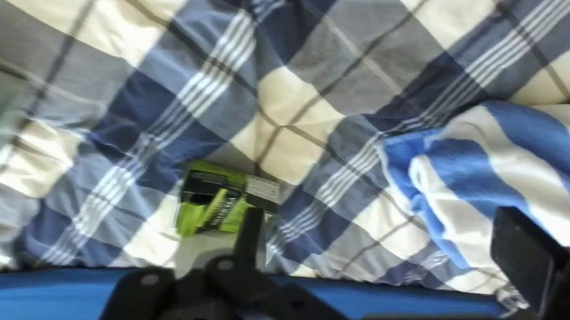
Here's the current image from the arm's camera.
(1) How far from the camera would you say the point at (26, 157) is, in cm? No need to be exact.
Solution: 61 cm
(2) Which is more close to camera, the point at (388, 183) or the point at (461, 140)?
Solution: the point at (461, 140)
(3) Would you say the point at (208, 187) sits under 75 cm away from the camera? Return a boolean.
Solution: true
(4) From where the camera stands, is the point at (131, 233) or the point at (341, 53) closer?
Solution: the point at (341, 53)
